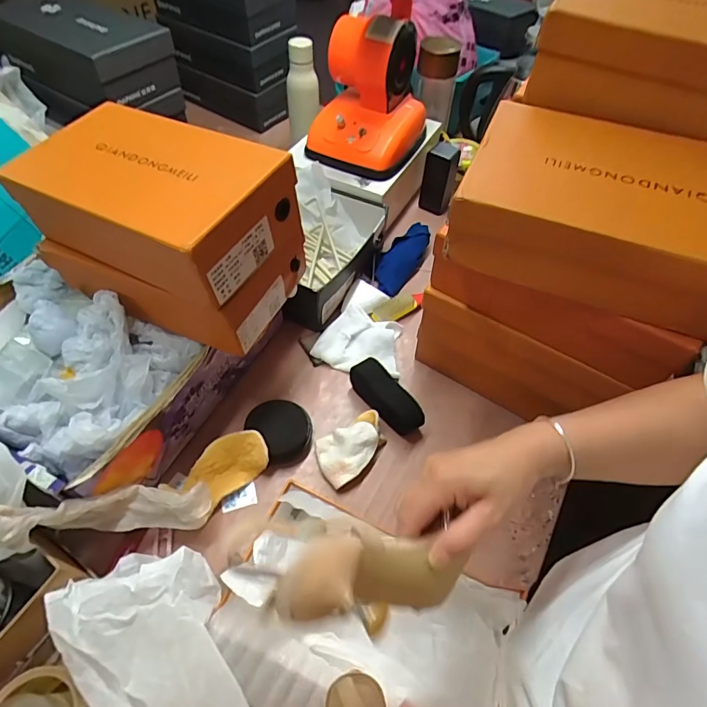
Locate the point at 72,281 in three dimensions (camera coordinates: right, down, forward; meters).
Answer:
(-0.369, -0.095, 0.605)

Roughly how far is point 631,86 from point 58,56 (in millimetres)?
850

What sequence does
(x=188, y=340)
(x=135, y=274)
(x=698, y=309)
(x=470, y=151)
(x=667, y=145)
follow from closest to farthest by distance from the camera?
1. (x=698, y=309)
2. (x=667, y=145)
3. (x=135, y=274)
4. (x=188, y=340)
5. (x=470, y=151)

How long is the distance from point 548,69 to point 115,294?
54.6 cm

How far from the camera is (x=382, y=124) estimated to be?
83.1 cm

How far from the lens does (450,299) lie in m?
0.584

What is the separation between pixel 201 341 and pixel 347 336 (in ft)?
0.821

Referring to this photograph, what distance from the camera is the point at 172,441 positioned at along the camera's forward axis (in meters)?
0.606

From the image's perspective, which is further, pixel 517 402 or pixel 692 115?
pixel 517 402

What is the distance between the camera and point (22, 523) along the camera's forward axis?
43.1 centimetres

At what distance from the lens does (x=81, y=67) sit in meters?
0.745

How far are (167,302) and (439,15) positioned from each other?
0.961m

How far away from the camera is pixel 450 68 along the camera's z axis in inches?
37.46

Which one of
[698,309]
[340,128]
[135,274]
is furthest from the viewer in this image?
[340,128]

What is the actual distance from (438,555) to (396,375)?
15.88 inches

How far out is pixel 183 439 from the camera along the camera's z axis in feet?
2.062

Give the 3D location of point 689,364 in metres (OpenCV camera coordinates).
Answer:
(0.334, 0.011, 0.449)

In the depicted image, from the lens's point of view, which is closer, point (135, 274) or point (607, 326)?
point (607, 326)

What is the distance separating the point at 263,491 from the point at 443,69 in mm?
889

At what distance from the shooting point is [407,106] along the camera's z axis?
881 millimetres

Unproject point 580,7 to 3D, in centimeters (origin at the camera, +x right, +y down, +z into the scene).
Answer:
(25.8, -39.3, 51.8)

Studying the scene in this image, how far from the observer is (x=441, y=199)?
105.2 cm

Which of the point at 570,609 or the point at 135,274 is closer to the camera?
the point at 570,609
